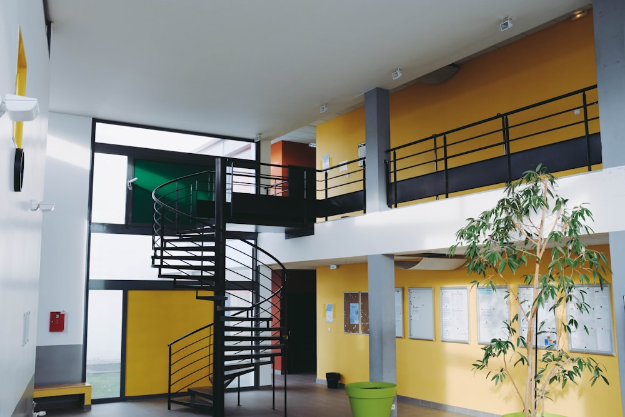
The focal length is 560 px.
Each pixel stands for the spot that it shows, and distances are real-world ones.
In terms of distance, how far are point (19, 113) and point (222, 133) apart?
987 centimetres

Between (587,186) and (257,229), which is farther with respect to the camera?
(257,229)

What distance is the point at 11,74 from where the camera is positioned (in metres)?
2.97

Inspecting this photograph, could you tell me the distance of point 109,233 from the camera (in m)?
10.5

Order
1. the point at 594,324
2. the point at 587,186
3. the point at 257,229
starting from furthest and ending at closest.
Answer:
1. the point at 257,229
2. the point at 594,324
3. the point at 587,186

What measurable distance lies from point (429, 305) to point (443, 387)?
1.40 meters

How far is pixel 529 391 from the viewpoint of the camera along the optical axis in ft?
18.0

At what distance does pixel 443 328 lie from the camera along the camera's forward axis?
9656 mm

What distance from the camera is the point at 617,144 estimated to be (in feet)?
19.3

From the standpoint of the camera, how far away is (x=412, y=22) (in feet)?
23.2

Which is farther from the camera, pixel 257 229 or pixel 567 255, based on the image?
pixel 257 229

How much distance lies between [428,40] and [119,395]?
800 centimetres

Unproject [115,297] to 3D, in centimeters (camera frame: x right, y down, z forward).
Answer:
(-362, 165, 1041)

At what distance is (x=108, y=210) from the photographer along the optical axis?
1060 cm

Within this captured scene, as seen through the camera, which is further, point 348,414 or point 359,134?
point 359,134

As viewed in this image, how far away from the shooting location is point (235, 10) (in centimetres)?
670

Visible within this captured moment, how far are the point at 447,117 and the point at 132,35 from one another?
17.8 ft

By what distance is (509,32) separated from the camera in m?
7.43

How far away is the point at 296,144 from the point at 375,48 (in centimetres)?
766

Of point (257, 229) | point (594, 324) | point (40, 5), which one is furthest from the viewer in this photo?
point (257, 229)

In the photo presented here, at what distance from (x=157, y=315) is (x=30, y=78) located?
7.24 m

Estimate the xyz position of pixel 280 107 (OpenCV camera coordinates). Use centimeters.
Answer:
(-58, -183, 1025)

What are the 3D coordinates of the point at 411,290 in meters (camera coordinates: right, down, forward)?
(1.82, 1.51, 10.40)
